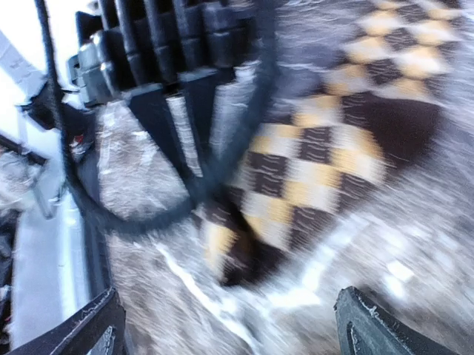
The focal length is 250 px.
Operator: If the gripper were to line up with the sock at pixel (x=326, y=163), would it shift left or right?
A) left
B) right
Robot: B)
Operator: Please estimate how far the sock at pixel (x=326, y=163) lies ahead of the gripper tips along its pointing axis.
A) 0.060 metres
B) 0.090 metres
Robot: A)
